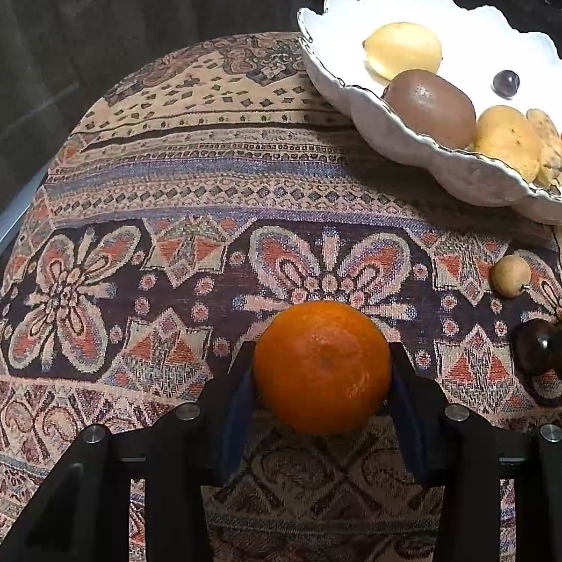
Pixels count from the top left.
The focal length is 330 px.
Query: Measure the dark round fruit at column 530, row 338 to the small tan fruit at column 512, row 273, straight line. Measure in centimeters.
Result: Roughly 3.5 cm.
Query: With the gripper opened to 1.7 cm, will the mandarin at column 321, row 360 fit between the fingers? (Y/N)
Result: N
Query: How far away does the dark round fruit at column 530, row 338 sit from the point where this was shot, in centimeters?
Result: It's about 13.5 cm away.
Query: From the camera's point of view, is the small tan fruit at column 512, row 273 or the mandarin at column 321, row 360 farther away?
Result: The more distant is the small tan fruit.
